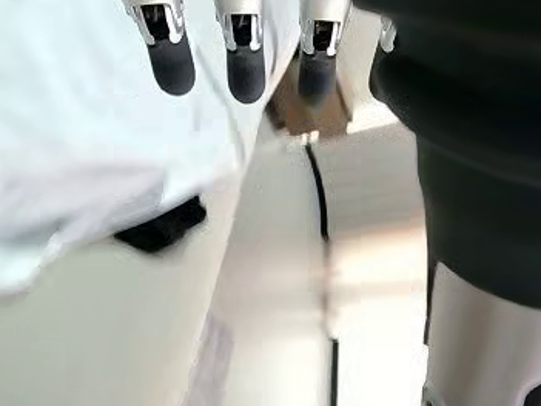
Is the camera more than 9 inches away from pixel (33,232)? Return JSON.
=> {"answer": true}
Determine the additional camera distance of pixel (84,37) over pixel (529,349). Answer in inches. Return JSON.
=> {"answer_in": 11.5}
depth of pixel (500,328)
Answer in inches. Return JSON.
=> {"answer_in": 2.5}
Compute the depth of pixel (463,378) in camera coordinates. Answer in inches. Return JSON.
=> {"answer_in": 2.7}
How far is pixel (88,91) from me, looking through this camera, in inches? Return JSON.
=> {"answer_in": 13.7}
